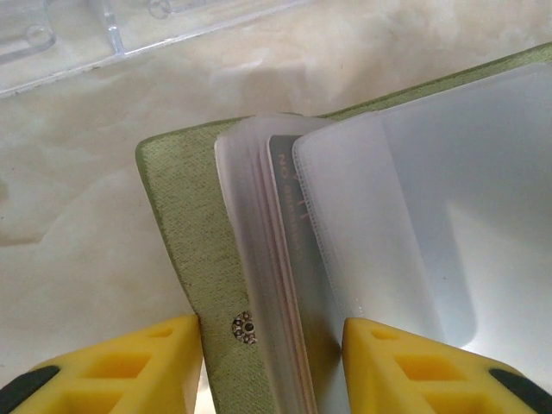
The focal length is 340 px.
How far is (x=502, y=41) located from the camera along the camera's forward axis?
0.550 ft

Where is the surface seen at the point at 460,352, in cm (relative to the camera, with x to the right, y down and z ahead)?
(3.9, 2.9, 6.9)

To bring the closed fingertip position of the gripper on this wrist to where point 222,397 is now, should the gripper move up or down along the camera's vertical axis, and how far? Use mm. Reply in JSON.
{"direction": "down", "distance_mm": 19}

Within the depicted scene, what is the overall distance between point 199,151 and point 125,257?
4.6 cm

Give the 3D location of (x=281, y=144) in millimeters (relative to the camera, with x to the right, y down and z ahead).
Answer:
(3, -16, 84)

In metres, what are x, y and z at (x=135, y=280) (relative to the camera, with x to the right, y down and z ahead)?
(-0.045, 0.024, 0.112)

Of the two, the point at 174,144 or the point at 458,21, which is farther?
the point at 458,21

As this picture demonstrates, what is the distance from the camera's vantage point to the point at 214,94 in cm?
11.9

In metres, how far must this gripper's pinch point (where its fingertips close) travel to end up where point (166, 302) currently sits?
0.042

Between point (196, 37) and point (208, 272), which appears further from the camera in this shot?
point (196, 37)

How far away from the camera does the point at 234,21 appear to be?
0.395 ft

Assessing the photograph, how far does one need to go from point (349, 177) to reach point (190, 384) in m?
0.065

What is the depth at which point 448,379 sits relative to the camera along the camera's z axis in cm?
6.6

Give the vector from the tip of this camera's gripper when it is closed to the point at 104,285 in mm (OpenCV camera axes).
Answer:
(-54, -10, 15)

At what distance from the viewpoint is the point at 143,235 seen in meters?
0.113

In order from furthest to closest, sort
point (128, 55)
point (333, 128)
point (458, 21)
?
point (458, 21)
point (128, 55)
point (333, 128)

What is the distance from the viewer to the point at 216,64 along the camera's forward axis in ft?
0.390

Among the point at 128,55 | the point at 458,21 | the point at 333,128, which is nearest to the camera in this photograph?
the point at 333,128

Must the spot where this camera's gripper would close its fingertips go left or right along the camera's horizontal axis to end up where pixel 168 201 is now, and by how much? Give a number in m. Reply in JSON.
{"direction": "left", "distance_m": 0.029}

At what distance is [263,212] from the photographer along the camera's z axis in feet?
0.265

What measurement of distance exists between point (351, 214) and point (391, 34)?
9.8cm

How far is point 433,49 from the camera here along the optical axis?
0.153 m

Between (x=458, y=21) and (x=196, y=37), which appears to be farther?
(x=458, y=21)

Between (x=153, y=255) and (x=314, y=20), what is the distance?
107 mm

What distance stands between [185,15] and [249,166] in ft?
0.230

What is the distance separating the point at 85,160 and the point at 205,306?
5.9 centimetres

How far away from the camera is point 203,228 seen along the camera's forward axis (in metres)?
0.093
